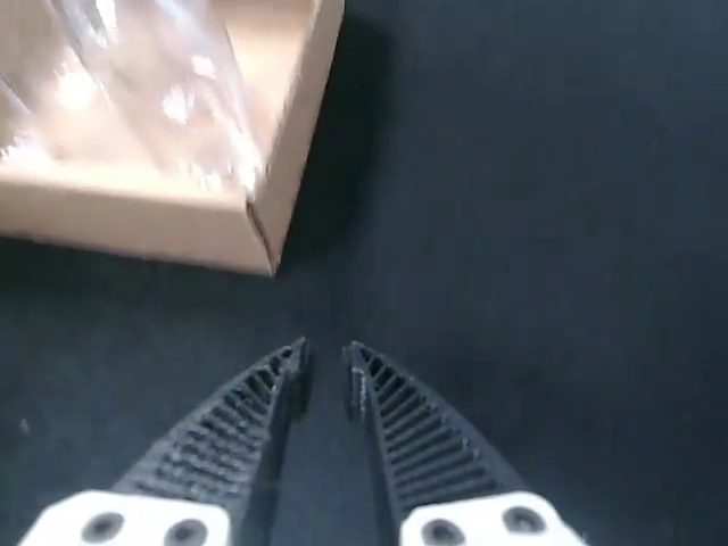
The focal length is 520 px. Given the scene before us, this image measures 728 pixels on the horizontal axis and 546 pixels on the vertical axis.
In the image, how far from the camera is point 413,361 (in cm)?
18.0

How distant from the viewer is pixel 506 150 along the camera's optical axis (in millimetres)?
210

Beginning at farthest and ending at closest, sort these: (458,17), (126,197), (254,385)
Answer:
(458,17)
(126,197)
(254,385)

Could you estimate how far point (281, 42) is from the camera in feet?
0.801

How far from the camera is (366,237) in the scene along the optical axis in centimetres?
19.9

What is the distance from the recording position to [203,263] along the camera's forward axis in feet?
0.647

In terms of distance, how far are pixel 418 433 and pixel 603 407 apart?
10.3 cm

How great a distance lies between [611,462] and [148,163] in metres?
0.207

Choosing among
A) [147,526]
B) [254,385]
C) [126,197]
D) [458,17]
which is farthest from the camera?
[458,17]

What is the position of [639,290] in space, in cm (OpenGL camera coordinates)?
(10.1, -0.8, -18.5)

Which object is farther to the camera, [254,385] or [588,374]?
[588,374]

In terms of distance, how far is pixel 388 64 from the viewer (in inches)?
9.11

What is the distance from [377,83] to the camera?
227 millimetres

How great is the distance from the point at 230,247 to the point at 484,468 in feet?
0.398

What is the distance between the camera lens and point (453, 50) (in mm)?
234

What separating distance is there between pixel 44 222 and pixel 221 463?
0.147 m

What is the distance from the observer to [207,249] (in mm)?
186

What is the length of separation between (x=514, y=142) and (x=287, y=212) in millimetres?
97

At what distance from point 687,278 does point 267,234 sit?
150mm

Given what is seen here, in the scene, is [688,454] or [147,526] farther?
[688,454]

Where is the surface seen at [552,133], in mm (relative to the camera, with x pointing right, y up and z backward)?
(80, 54, -212)

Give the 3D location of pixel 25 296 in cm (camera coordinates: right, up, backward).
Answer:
(-12.6, -1.1, -19.7)
